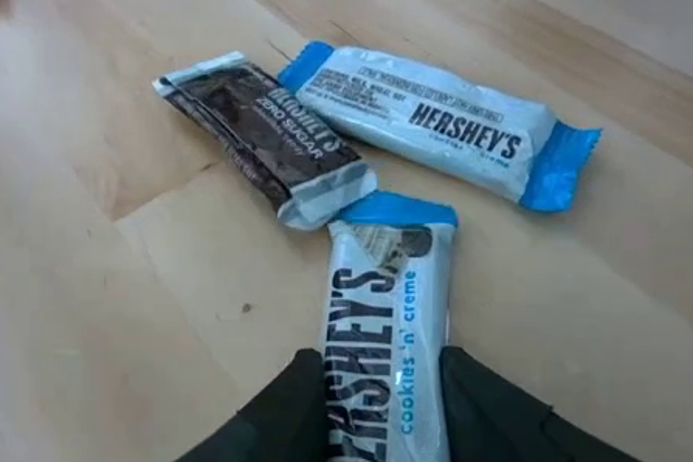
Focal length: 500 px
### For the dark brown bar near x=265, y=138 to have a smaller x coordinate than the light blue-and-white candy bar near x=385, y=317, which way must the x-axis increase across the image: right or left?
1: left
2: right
2

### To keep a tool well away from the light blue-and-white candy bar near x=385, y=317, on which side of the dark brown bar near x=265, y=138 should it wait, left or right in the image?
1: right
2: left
2

